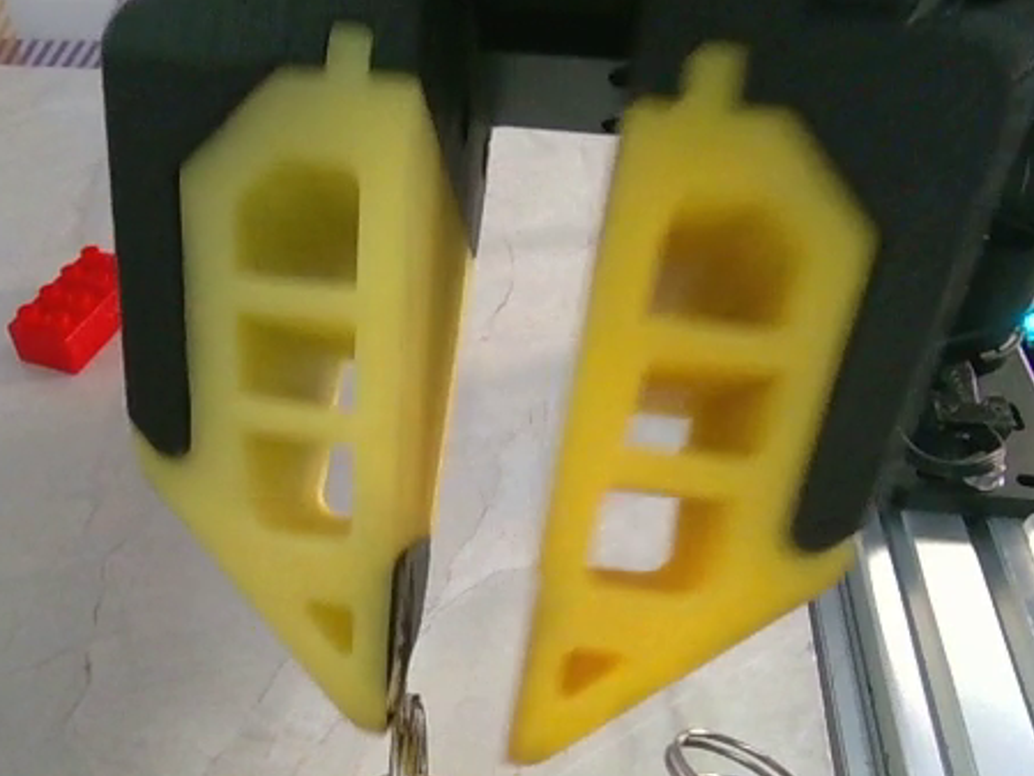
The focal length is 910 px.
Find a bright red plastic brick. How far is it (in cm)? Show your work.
Position in the image: (58, 330)
Opposite edges: (46, 286), (105, 344)
Span in pixels = √((105 - 46)² + (344 - 286)²) = 83 px
Actual span ≈ 3.6 cm
Distance = focal length · actual span / span in pixels = 910 · 3.6 / 83 = 39.5 cm
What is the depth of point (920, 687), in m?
0.28
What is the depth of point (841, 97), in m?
0.06
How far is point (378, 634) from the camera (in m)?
0.09
